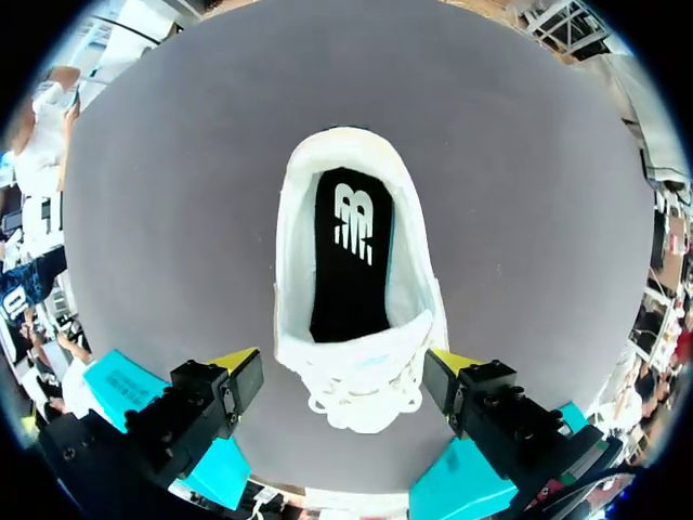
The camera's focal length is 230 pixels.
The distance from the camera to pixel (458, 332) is 22.5 cm.
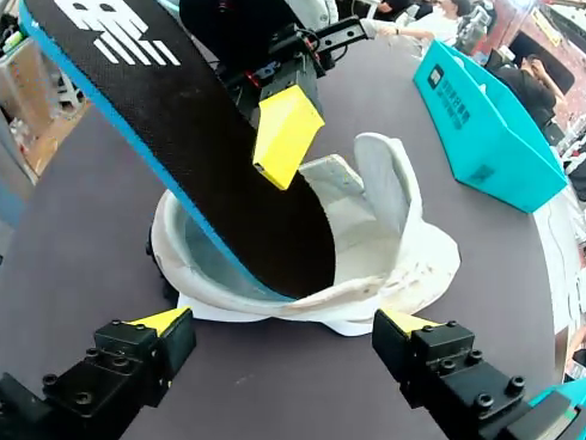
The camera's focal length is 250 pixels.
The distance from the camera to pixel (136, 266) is 20.9 cm.
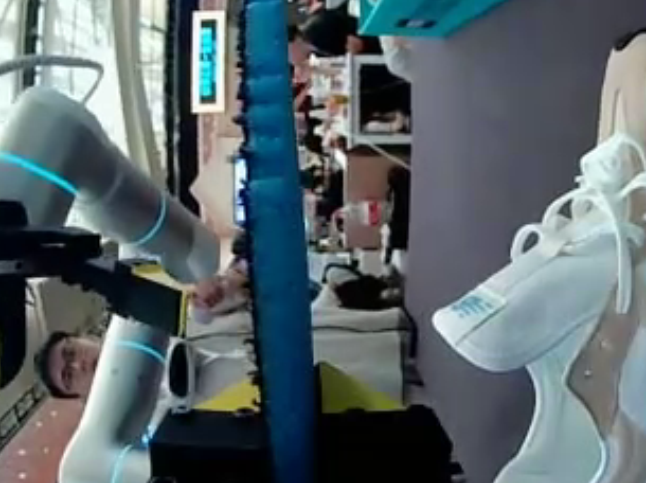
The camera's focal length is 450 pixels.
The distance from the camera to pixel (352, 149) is 271.2 cm.
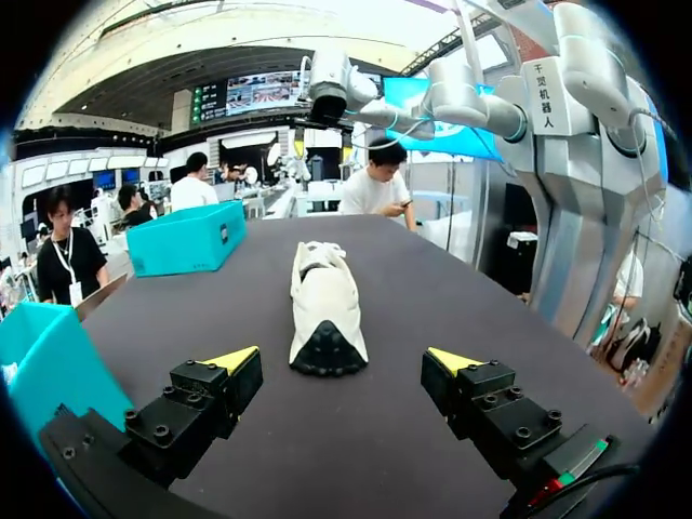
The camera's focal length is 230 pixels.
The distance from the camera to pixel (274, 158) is 617.6 cm.
